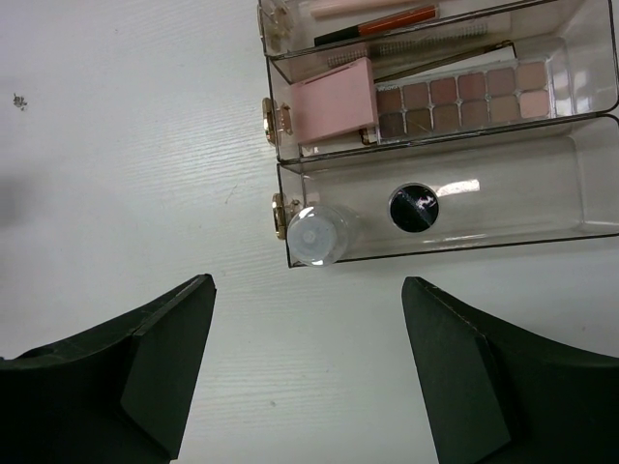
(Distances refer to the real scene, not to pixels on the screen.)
Say how far the point at (451, 391) is from the point at (253, 113). No need to be exact. Answer in a sentence.
Answer: The point at (451, 391) and the point at (253, 113) are 12 inches apart.
Say how far the box at pixel (484, 244) is from the point at (177, 173). No need to be exact. Answer in a sentence.
Answer: The box at pixel (484, 244) and the point at (177, 173) are 11 inches apart.
Say how far the point at (414, 59) is from the point at (259, 196). No need to be exact. Answer in a sentence.
Answer: The point at (414, 59) and the point at (259, 196) are 7 inches apart.
Say how far the point at (193, 225) is from the point at (550, 191). No need to be exact. Answer in a sentence.
Answer: The point at (193, 225) and the point at (550, 191) are 12 inches apart.
